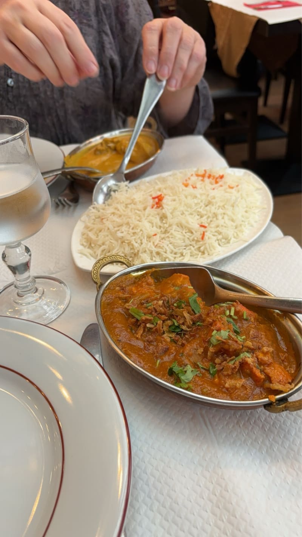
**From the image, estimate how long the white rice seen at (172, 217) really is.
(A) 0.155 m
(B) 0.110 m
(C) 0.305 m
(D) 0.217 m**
D

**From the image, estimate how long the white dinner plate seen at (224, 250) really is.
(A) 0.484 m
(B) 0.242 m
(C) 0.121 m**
B

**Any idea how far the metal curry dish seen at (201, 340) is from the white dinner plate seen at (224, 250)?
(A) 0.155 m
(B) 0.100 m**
A

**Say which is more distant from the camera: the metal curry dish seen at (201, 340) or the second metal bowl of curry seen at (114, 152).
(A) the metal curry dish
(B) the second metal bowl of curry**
B

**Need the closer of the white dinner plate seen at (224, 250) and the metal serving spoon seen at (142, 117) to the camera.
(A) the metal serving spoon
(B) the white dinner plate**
B

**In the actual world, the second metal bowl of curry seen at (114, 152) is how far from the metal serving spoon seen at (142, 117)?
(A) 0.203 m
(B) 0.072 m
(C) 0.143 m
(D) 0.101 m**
B

